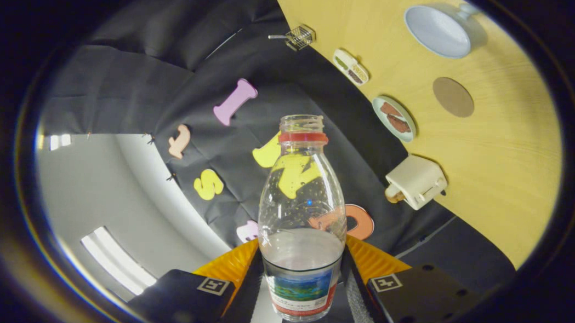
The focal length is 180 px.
**How far from the camera would you say the white toaster at pixel <416, 180> is? (in inches)**
17.3

**What's the additional depth of point <339, 119> compared with point <448, 175>? (in inches)**
14.8

**Tell me by how much point <164, 200> is farther from the camera than point <275, 48>. (in inches)**
30.3

**How far is the white toaster at pixel <416, 180> away from point <222, 226>? (in inches)**
50.7

**How far is point <222, 226> from where the picture was taken? (in inches)**
48.2

**From the camera, how far is point <172, 241>? (in inches)**
58.9

**Camera distance of point <313, 134>? (in inches)**
3.8

